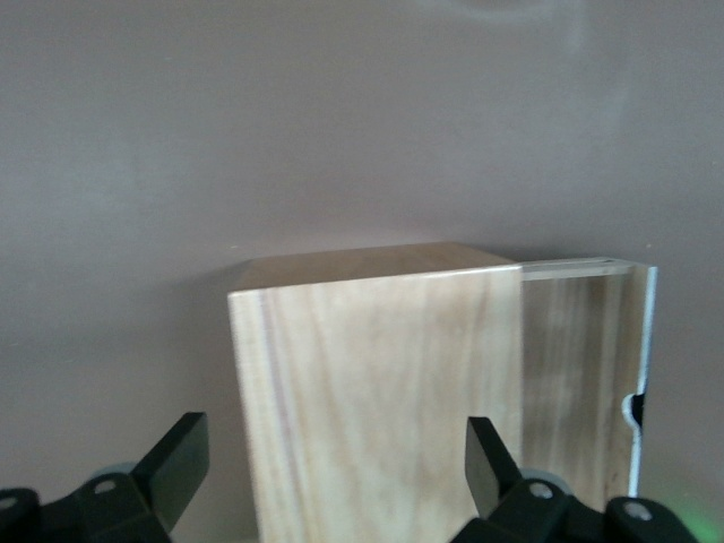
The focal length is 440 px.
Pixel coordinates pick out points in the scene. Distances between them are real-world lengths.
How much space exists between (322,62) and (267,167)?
14.7 centimetres

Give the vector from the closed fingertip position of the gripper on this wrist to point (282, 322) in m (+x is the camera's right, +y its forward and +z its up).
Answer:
(-0.060, 0.208, 0.023)

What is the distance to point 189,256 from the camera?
21.98 inches

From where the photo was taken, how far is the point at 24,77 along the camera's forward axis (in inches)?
19.73

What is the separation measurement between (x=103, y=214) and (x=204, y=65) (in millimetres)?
220

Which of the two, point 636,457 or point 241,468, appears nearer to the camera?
point 636,457

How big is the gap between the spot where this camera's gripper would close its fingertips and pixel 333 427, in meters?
0.242

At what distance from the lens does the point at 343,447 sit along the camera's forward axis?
0.399 m

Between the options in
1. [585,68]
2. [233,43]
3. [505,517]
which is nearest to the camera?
[505,517]

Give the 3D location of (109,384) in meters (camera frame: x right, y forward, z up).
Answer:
(-0.336, 0.571, -0.141)

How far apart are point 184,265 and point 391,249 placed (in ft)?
0.870

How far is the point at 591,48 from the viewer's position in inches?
23.03

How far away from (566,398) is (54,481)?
27.16 inches

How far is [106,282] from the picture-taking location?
0.550 meters

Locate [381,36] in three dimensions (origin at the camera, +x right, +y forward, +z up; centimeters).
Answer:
(2.0, 54.7, 30.1)

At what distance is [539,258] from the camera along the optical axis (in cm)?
62.8

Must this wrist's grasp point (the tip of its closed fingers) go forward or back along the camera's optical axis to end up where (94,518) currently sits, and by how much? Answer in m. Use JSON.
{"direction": "back", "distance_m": 0.070}

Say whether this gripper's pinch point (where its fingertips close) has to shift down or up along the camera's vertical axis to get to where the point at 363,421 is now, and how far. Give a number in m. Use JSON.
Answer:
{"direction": "down", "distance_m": 0.069}

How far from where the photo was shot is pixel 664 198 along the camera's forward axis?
2.089ft

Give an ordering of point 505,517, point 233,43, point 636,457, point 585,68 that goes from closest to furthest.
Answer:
point 505,517 < point 636,457 < point 233,43 < point 585,68

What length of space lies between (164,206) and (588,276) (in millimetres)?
527

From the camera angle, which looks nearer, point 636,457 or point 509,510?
point 509,510

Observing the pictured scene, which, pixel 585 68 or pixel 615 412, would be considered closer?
pixel 615 412

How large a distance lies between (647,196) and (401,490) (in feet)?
1.772

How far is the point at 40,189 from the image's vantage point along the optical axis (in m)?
0.522

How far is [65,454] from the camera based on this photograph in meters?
0.578

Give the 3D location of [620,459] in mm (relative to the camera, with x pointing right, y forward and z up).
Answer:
(289, 493, -208)
